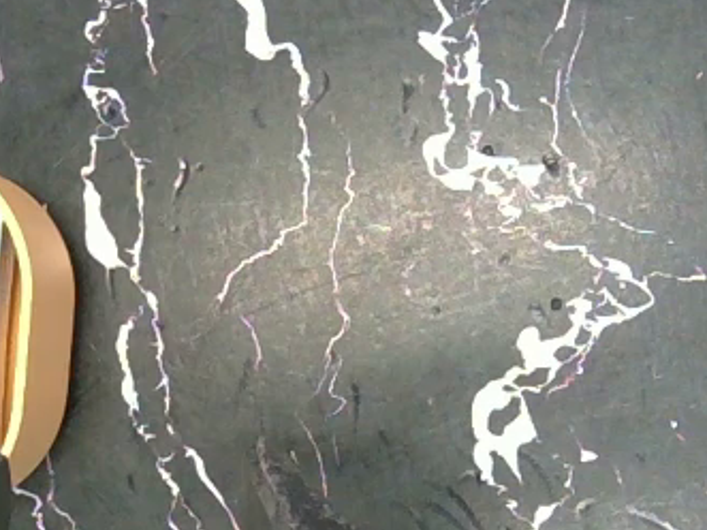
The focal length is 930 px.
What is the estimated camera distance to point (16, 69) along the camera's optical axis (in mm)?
271

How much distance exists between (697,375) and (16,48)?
0.210m

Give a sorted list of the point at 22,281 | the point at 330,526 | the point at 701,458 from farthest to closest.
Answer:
the point at 701,458, the point at 22,281, the point at 330,526

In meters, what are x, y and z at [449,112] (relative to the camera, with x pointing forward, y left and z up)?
(0.262, -0.024, 0.040)

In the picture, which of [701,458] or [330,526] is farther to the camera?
[701,458]

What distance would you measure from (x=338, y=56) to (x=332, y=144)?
0.024 meters

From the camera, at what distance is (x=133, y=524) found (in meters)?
0.260

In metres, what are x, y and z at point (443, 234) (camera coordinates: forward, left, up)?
(0.260, -0.023, 0.008)

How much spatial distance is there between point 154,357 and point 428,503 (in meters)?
0.086

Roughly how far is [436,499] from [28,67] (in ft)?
0.565

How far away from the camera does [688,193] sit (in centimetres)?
25.7

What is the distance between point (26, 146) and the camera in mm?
270

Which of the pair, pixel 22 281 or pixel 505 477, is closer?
pixel 22 281

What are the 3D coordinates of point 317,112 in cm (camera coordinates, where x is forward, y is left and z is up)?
(26.4, 1.1, 4.2)

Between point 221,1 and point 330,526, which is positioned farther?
point 221,1

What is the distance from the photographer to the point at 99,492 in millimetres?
262

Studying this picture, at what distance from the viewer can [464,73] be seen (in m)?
0.262

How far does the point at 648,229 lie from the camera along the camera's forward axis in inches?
10.11

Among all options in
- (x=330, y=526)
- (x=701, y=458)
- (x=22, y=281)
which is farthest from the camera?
(x=701, y=458)

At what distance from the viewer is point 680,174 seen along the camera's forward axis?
10.12 inches

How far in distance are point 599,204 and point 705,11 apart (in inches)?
2.09

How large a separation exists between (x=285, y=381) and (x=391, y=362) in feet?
0.098

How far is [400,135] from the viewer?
0.263 meters
